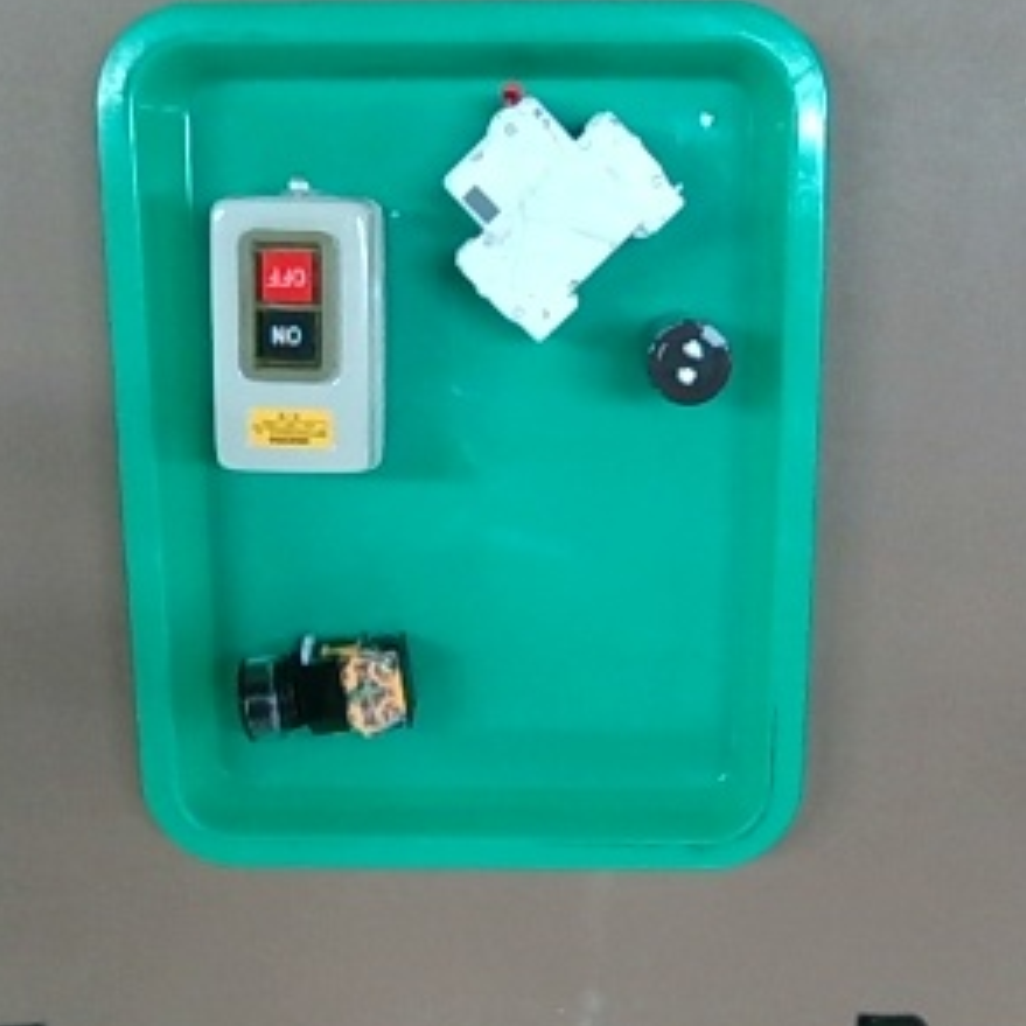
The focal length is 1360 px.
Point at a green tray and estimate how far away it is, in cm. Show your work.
Location: (169, 379)
Endpoints: (463, 1), (463, 866)
Size in the image = 866 - 1 = 865 px
Physical size ≈ 33.0 cm
Depth = focal length · physical size / size in the image = 1360 · 33.0 / 865 = 51.9 cm
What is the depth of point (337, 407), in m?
0.483
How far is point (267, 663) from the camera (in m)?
0.530
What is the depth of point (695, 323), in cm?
47.5
